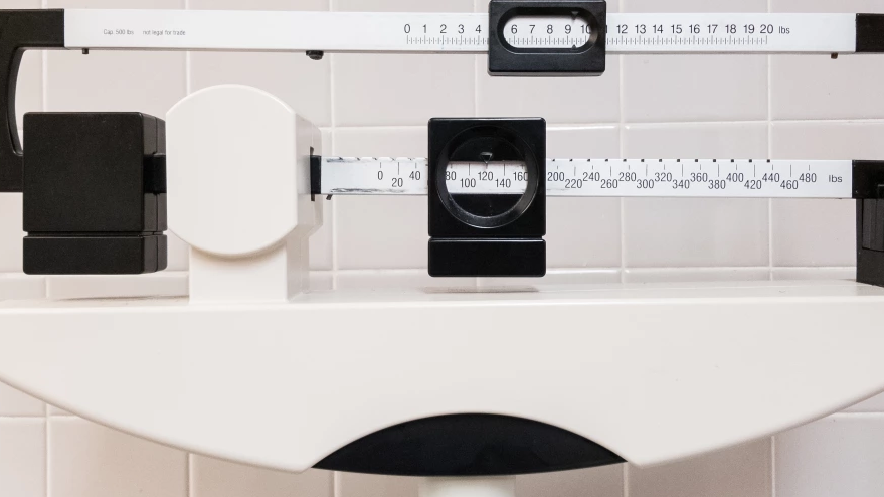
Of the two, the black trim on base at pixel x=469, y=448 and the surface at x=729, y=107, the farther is the surface at x=729, y=107.
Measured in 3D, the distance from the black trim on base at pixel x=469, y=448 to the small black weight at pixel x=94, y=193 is 23.0 cm.
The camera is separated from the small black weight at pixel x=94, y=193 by 43.1 cm.
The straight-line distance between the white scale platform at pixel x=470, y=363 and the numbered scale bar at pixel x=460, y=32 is 17.9 cm.
